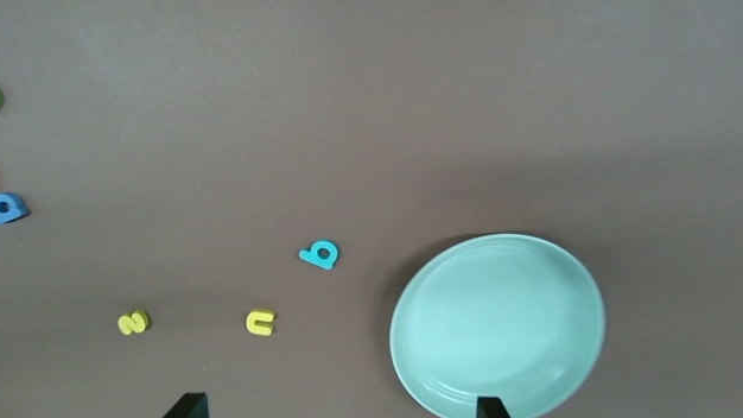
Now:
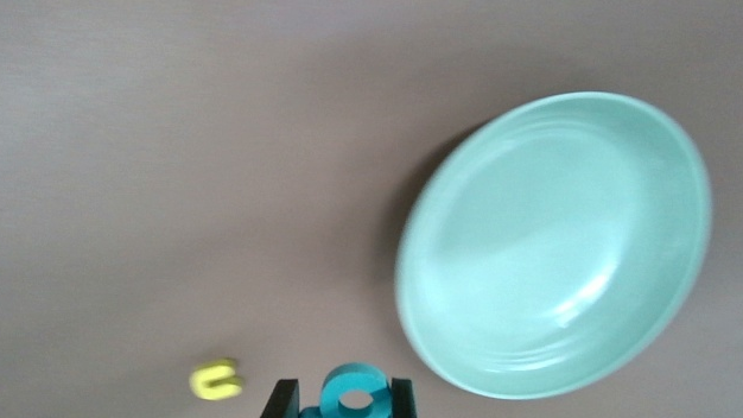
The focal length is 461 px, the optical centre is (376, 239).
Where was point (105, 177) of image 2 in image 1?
[262, 178]
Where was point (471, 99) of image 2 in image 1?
[481, 218]
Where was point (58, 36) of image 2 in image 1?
[278, 101]
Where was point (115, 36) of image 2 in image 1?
[305, 112]
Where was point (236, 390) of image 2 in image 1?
[268, 332]
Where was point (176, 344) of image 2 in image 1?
[249, 288]
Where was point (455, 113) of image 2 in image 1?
[468, 222]
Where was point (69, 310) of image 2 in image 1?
[202, 241]
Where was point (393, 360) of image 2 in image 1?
[371, 357]
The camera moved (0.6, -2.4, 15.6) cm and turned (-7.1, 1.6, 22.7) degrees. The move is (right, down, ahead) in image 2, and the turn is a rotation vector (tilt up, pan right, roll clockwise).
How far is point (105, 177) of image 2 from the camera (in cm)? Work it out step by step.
Match in image 1: (262, 178)
Lens distortion: small
Corrected for the turn = (262, 178) rotated by (7.1, -1.6, -22.7) degrees = (220, 173)
Parallax in x = 220 − 105 = 115 px
Pixels from centre = 220 − 376 = -156 px
Depth = (focal length × move right − pixels from centre × move ahead) ÷ parallax = (461 × 0.6 − (-156) × 15.6) ÷ 115 = (276.6 − (-2433.6)) ÷ 115 = 2710.2 ÷ 115 = 23.6 cm
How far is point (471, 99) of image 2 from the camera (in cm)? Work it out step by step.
Match in image 1: (481, 218)
Lens distortion: small
Corrected for the turn = (481, 218) rotated by (7.1, -1.6, -22.7) degrees = (442, 125)
Parallax in x = 442 − 471 = -29 px
Pixels from centre = 442 − 376 = 66 px
Depth = (focal length × move right − pixels from centre × move ahead) ÷ parallax = (461 × 0.6 − 66 × 15.6) ÷ (-29) = (276.6 − 1029.6) ÷ (-29) = -753 ÷ (-29) = 26.0 cm
